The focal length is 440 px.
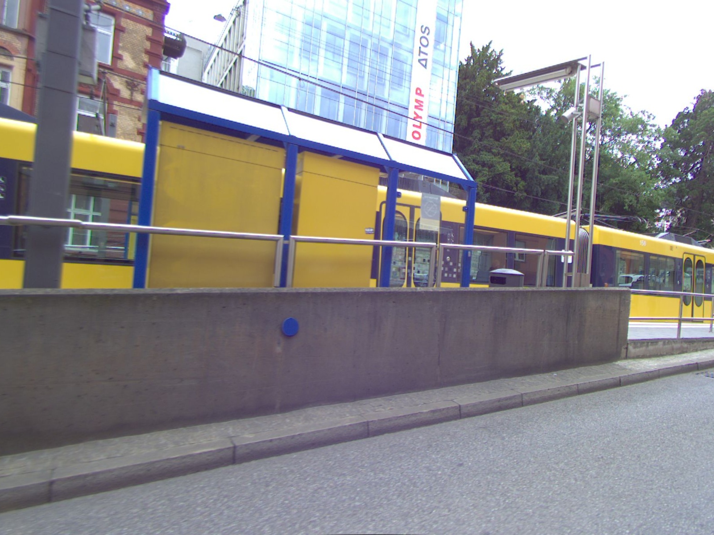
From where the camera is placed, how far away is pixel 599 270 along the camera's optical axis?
1156 centimetres

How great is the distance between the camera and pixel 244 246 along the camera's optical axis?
4.23 m

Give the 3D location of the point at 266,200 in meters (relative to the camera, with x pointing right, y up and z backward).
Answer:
(-0.88, 0.63, -4.32)

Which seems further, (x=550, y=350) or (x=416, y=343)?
(x=550, y=350)

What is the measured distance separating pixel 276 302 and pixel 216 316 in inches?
21.1

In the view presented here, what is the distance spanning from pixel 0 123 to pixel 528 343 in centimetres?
715

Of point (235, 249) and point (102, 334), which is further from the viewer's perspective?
point (235, 249)

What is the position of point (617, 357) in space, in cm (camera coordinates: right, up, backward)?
(400, -133, -656)

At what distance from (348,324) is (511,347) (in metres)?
2.34

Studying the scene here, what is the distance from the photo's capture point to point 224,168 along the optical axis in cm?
410

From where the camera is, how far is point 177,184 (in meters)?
3.95

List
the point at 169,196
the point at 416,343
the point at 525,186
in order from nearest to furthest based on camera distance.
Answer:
1. the point at 169,196
2. the point at 416,343
3. the point at 525,186

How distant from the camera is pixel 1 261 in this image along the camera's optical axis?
18.5ft

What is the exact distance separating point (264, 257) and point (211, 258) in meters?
0.50

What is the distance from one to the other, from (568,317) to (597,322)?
2.07 ft

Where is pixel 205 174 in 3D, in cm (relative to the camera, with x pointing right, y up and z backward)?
(-137, 81, -404)

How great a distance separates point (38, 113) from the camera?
10.9ft

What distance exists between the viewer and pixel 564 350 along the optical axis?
19.7 ft

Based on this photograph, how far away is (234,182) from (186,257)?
2.61 ft

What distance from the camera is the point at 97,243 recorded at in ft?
20.2

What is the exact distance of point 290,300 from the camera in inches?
161

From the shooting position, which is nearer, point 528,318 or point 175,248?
point 175,248

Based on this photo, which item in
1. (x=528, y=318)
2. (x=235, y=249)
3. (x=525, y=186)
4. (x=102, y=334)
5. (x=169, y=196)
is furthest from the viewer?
(x=525, y=186)
